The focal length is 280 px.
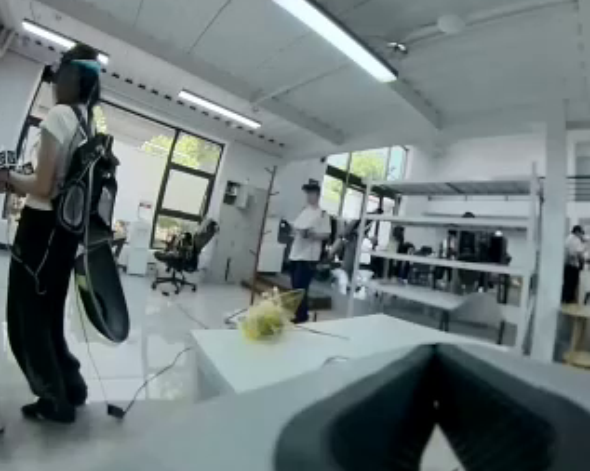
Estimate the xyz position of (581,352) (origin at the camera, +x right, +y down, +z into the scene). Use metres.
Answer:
(2.334, 1.171, 1.515)

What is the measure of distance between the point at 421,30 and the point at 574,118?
1914mm

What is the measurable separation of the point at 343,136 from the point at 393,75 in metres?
2.556

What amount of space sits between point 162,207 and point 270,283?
2.294 m

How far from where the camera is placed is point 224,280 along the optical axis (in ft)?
17.401

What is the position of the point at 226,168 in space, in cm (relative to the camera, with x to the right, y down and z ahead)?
(-125.8, -115.9, 527.7)

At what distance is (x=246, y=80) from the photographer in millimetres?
3696

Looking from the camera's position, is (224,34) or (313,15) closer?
(313,15)

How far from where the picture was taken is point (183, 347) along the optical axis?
268.7 cm

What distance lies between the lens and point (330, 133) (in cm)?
452.0

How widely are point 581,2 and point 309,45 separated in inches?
96.94

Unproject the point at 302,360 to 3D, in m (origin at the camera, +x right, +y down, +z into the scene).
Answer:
(0.004, 0.327, 0.749)

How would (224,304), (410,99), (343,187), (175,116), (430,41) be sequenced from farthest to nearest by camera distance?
(343,187), (175,116), (224,304), (410,99), (430,41)

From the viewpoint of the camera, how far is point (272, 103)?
4.032 m

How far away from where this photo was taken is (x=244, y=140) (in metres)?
5.376

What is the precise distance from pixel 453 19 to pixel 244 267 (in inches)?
193.97

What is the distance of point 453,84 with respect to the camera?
2406 mm

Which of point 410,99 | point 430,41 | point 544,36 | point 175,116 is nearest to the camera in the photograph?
point 544,36

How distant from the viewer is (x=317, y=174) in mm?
5891

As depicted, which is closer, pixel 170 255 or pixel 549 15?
pixel 549 15

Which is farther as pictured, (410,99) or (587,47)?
(410,99)

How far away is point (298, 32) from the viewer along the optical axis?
8.058 feet

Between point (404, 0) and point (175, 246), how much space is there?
417.7 cm
